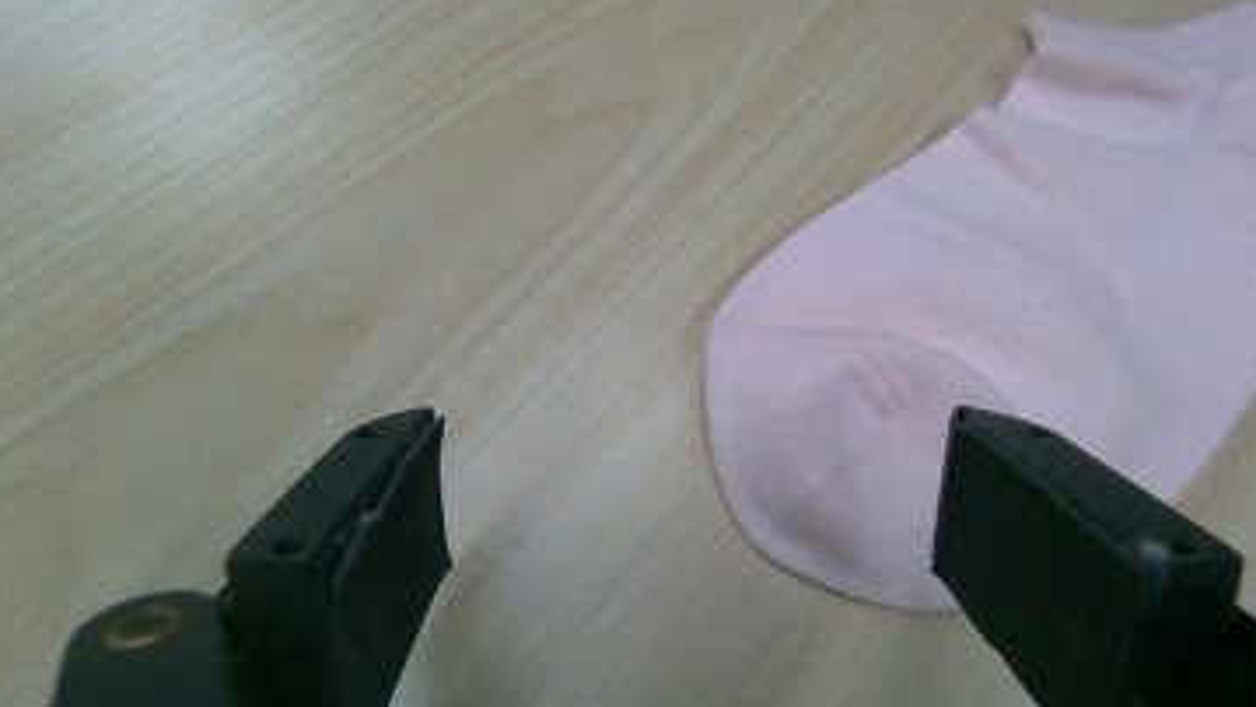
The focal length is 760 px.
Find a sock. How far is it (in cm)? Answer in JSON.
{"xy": [1075, 278], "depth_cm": 15.7}
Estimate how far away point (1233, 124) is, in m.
0.180
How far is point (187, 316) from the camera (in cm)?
14.1
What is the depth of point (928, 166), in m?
0.166
